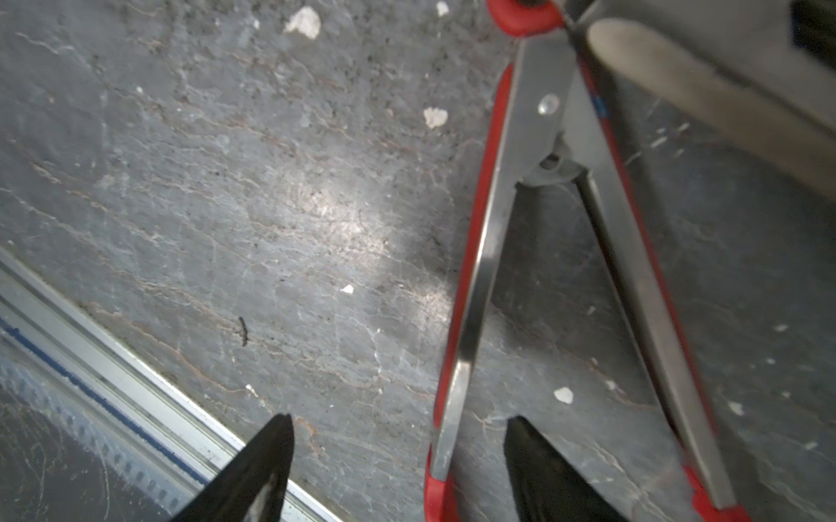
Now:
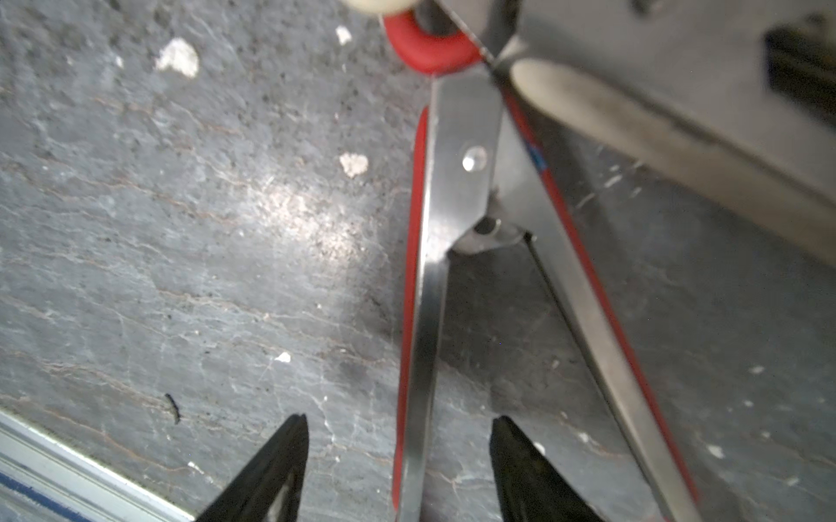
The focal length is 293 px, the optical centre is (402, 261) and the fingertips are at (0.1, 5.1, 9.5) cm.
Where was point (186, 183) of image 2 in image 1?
[292, 127]
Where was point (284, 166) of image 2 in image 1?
[376, 117]
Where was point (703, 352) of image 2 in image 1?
[730, 307]
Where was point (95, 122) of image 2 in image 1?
[227, 73]
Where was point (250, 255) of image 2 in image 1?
[334, 193]
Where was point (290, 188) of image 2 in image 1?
[378, 135]
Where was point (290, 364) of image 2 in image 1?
[352, 296]
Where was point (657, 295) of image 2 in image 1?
[691, 249]
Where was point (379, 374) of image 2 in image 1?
[430, 310]
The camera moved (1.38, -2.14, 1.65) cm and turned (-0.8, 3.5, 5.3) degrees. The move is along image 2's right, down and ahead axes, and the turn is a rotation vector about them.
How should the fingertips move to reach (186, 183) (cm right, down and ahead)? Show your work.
Match in image 1: (292, 127)
Lens distortion: small
Without the rotation = (292, 127) rotated by (0.8, -3.5, -5.3) degrees = (258, 130)
Parallax in x = 258 − 186 = 72 px
Pixels from centre = 258 − 402 = -144 px
Depth = (focal length × move right − pixels from centre × move ahead) / parallax = (293 × 1.38 − (-144) × 1.65) / 72 = (404.34 − (-237.6)) / 72 = 641.94 / 72 = 8.9 cm
Right of the camera ≈ -6.6 cm
Down from the camera ≈ -2.2 cm
From the fingertips = (right, down, depth) − fingertips = (-6.6, -2.2, 8.9) − (0.1, 5.1, 9.5) = (-6.7, -7.3, -0.6) cm
Would closing now pinch that exact spot? no
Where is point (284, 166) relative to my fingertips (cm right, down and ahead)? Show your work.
Match in image 1: (376, 117)
Lens distortion: small
Without the rotation = (376, 117) rotated by (0.8, -3.5, -5.3) degrees = (344, 115)
Parallax in x = 344 − 284 = 60 px
Pixels from centre = 344 − 402 = -58 px
Depth = (focal length × move right − pixels from centre × move ahead) / parallax = (293 × 1.38 − (-58) × 1.65) / 60 = (404.34 − (-95.7)) / 60 = 500.04 / 60 = 8.3 cm
Right of the camera ≈ -3.4 cm
Down from the camera ≈ -2.5 cm
From the fingertips = (right, down, depth) − fingertips = (-3.4, -2.5, 8.3) − (0.1, 5.1, 9.5) = (-3.5, -7.6, -1.2) cm
Would closing now pinch that exact spot? no
